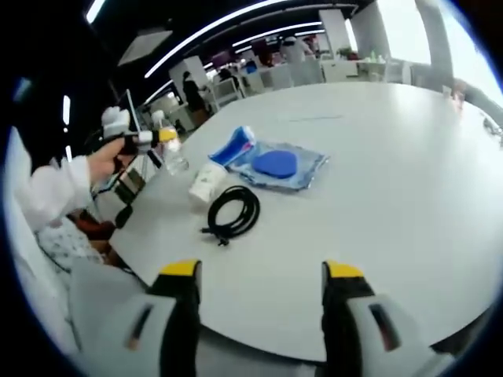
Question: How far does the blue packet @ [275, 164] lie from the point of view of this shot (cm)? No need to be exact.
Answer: Roughly 34 cm.

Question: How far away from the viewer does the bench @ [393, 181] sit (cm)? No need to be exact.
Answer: About 22 cm.

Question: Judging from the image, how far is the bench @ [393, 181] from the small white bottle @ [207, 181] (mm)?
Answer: The distance is about 353 mm.

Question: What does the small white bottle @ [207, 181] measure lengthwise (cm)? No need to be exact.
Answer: I'd guess 9 cm.

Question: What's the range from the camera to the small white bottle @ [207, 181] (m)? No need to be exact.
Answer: Maybe 0.32 m.

